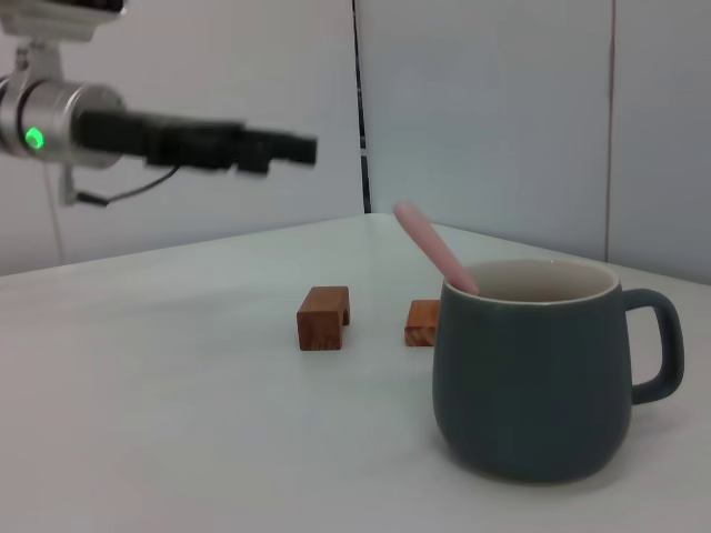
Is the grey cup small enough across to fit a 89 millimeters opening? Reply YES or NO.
NO
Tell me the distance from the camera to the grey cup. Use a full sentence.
The distance from the camera to the grey cup is 278 millimeters.
